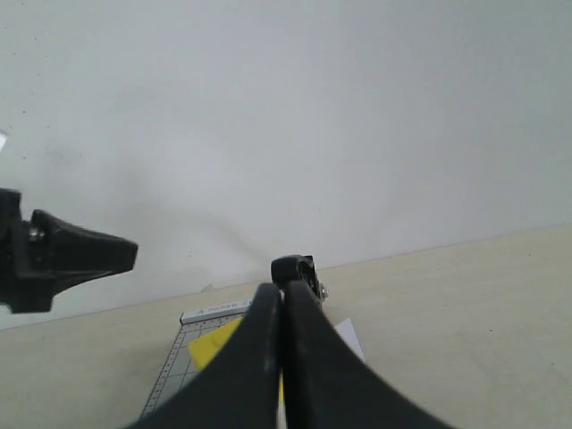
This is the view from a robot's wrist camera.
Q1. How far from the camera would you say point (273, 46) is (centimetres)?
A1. 61.7 centimetres

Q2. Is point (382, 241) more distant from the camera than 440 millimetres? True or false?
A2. True

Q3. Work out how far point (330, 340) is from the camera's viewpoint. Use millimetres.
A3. 86 millimetres

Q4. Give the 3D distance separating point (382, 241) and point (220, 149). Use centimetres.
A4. 28.9 centimetres

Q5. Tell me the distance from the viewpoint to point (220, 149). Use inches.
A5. 26.4 inches

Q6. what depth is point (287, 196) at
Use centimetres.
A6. 68.3 centimetres

